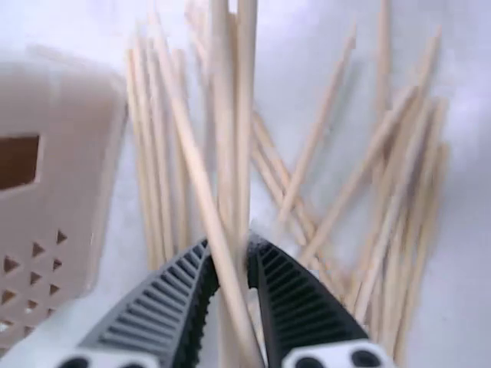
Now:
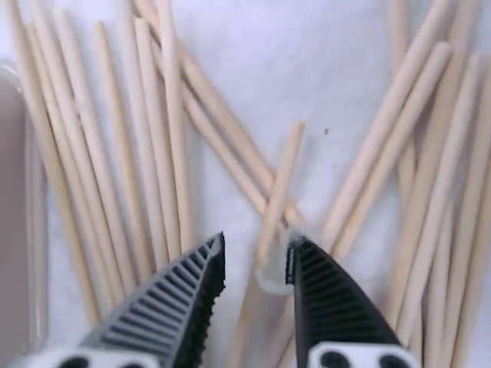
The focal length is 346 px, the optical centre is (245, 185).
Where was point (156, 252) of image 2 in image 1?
[189, 220]
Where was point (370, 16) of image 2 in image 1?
[356, 65]
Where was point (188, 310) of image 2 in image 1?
on the gripper
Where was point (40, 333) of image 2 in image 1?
[88, 280]
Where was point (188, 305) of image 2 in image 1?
on the gripper
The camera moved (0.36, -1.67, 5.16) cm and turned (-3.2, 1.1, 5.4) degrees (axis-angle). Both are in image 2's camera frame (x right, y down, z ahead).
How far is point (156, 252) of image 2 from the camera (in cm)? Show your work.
In image 1: (189, 220)
Lens distortion: small
Without the rotation = (189, 220) rotated by (3.2, -1.1, -5.4) degrees = (185, 206)
Disparity in y = 206 − 252 = -46 px
Pixels from centre = 206 − 185 = 21 px
Depth = (focal length × move down − pixels from centre × move ahead) / disparity = (346 × (-1.67) − 21 × 5.16) / (-46) = (-577.82 − 108.36) / (-46) = -686.18 / (-46) = 14.9 cm
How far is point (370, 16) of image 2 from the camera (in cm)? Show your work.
In image 1: (356, 65)
Lens distortion: small
Without the rotation = (356, 65) rotated by (3.2, -1.1, -5.4) degrees = (338, 34)
Disparity in x = 338 − 370 = -32 px
Pixels from centre = 338 − 245 = 93 px
Depth = (focal length × move right − pixels from centre × move ahead) / disparity = (346 × 0.36 − 93 × 5.16) / (-32) = (124.56 − 479.88) / (-32) = -355.32 / (-32) = 11.1 cm
